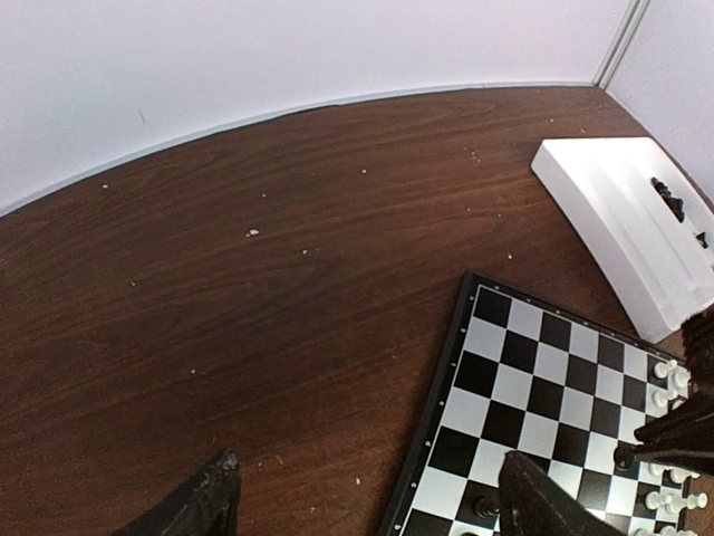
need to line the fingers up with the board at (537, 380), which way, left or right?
right
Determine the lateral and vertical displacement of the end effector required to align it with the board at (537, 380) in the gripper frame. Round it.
right: 0.14 metres / down: 0.10 metres
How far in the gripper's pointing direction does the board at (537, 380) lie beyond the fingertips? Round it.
0.16 metres
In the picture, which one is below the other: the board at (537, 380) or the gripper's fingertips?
the gripper's fingertips
